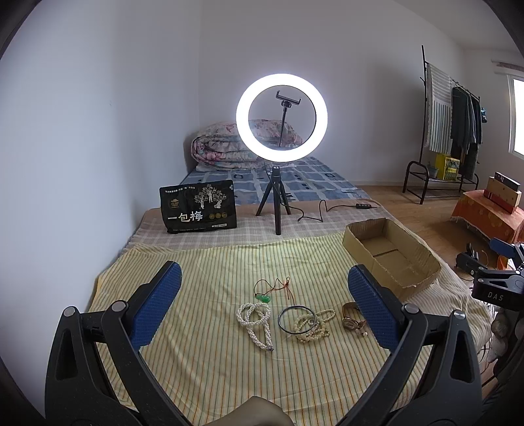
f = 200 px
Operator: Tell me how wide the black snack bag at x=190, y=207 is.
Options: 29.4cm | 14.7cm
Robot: 14.7cm
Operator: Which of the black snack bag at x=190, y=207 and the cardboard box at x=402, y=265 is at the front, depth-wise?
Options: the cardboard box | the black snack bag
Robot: the cardboard box
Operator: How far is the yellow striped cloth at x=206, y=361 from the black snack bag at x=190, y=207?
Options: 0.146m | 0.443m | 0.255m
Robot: 0.443m
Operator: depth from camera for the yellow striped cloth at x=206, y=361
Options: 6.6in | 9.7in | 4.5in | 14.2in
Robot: 9.7in
